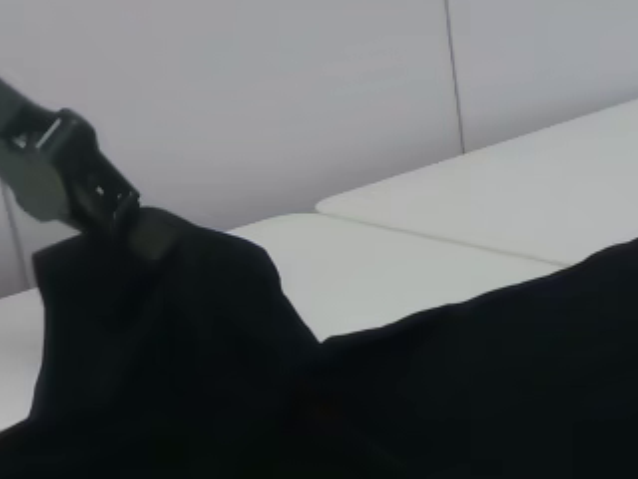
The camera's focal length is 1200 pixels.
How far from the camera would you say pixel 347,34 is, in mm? Around 991mm.
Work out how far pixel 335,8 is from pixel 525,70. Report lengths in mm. Around 199mm.
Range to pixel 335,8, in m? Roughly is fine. Around 0.98m.
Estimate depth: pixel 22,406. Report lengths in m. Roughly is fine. Around 0.62m.
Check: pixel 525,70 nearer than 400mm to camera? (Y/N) N.
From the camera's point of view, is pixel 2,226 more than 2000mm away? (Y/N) N.
